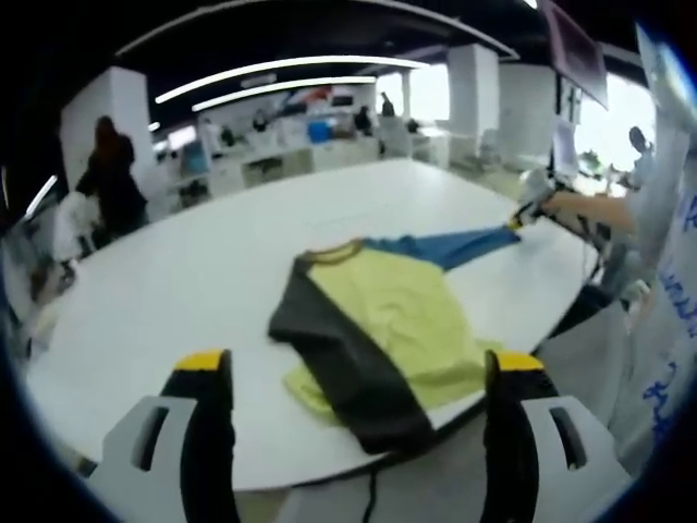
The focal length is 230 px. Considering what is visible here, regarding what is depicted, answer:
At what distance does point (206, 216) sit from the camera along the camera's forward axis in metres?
0.839

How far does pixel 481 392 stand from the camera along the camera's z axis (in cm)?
23.9

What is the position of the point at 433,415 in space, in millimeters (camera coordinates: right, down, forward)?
(95, 199, 226)

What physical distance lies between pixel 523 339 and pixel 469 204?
21.85 inches

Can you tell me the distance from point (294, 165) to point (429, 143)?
111.94 inches

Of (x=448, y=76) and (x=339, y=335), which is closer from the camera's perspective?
(x=339, y=335)

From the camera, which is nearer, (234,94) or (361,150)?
(361,150)

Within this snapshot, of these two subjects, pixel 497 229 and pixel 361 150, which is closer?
pixel 497 229

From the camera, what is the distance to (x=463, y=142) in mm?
3333

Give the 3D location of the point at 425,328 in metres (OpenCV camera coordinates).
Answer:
(0.106, 0.114, 0.339)

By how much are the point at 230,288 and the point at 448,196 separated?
76.0 centimetres

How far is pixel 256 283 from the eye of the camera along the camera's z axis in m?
0.462

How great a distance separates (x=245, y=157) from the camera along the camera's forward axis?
2.124 meters

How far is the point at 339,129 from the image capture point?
2.439 m

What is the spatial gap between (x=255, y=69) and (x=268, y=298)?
17.238 ft

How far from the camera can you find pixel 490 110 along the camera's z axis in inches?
126.76

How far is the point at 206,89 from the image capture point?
383.7 cm
